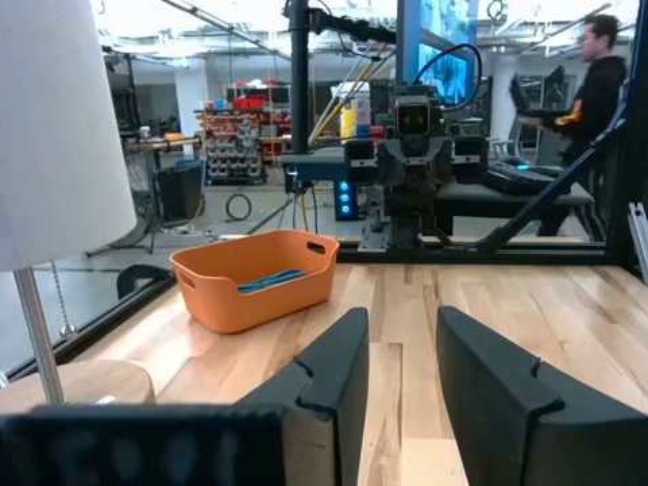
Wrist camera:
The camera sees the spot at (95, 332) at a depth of 576 mm.
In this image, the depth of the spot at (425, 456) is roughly 339 mm.
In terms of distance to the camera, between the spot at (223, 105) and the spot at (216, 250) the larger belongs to the spot at (223, 105).
